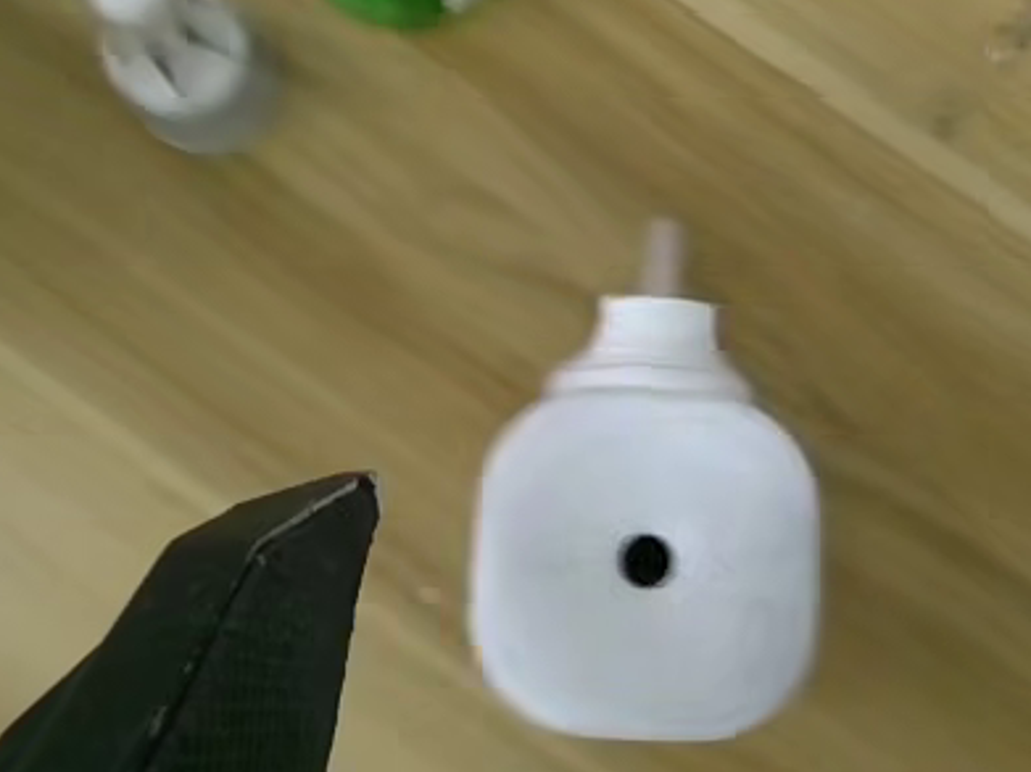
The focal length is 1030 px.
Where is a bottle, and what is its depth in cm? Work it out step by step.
Position in the image: (185, 61)
Endpoints: (122, 93), (226, 3)
Apparent span = √((226 − 122)² + (93 − 3)²) = 138 px
Actual span ≈ 2.5 cm
Depth = focal length × actual span ÷ apparent span = 1030 × 2.5 ÷ 138 = 18.7 cm
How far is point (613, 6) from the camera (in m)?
0.22
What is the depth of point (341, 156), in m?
0.21
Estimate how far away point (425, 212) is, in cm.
21.1
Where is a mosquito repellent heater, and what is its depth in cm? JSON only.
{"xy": [647, 509], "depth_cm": 13.8}
